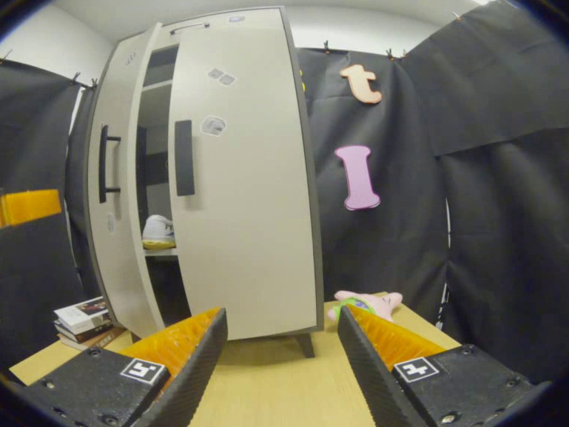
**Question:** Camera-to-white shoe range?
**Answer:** 43.4 cm

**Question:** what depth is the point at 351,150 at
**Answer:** 91.5 cm

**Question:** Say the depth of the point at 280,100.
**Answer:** 42.7 cm

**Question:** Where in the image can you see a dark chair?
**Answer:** I don't see a dark chair.

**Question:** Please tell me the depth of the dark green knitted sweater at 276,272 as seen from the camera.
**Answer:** I don't see any dark green knitted sweater in this image.

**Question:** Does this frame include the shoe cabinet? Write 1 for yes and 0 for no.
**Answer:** 1

